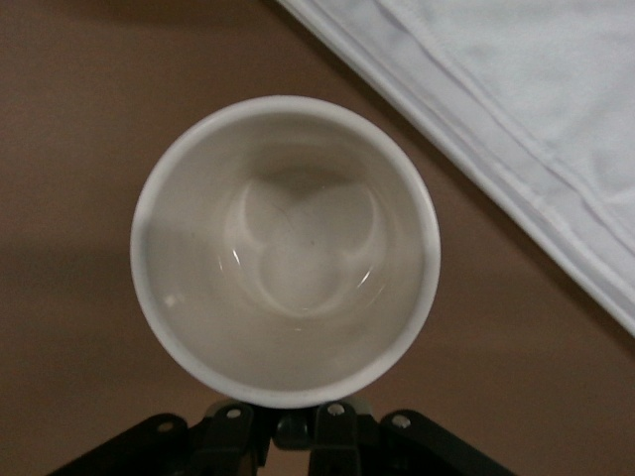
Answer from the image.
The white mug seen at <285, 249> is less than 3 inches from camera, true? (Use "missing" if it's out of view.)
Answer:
No.
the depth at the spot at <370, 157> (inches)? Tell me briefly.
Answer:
About 5.4 inches from the camera.
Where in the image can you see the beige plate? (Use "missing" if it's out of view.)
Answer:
missing
